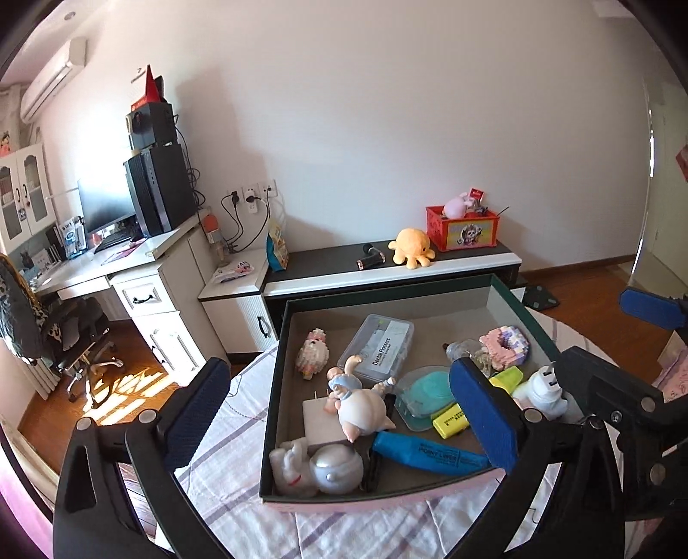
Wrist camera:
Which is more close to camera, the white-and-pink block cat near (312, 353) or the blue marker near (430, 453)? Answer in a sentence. Between the white-and-pink block cat near (312, 353) and the blue marker near (430, 453), the one closer to the camera is the blue marker.
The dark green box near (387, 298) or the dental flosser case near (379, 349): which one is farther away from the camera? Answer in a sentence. Between the dark green box near (387, 298) and the dental flosser case near (379, 349), the greater distance from the camera belongs to the dark green box.
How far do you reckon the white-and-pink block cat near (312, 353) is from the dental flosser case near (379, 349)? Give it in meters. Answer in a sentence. Between the white-and-pink block cat near (312, 353) and the dental flosser case near (379, 349), the distance is 0.072 meters.
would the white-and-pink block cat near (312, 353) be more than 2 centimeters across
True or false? true
